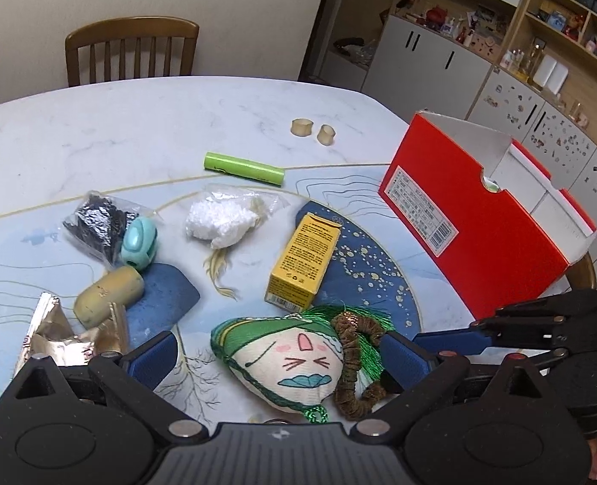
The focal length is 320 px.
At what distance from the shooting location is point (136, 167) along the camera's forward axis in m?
0.28

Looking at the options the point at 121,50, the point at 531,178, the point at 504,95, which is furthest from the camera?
the point at 504,95

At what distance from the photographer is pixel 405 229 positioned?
0.33 meters

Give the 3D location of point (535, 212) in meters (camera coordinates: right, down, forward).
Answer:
(0.386, -0.053, 0.413)

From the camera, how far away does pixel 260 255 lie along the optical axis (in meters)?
0.25

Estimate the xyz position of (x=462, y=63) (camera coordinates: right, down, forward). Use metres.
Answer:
(1.114, -1.210, 1.700)

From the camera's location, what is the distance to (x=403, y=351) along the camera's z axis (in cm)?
11.5

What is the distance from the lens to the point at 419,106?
2.10m

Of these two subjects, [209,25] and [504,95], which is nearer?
[209,25]

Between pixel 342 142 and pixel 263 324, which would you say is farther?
pixel 342 142

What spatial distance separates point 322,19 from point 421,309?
3232mm

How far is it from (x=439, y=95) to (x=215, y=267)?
2267mm

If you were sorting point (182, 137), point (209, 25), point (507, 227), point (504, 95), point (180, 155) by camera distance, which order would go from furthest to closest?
point (504, 95), point (209, 25), point (182, 137), point (180, 155), point (507, 227)

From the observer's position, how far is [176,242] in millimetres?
236

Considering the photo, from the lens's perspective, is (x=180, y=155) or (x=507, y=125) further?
(x=507, y=125)

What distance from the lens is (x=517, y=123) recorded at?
1511 mm

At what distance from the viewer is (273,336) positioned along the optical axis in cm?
15.8

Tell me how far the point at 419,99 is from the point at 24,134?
237.4cm

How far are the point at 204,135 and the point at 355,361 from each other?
0.30m

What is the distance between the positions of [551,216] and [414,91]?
2.09 meters

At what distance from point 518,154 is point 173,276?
52.6 centimetres

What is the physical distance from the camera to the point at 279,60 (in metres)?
1.22

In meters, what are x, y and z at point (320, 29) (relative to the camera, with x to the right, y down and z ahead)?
(0.250, -2.098, 2.644)
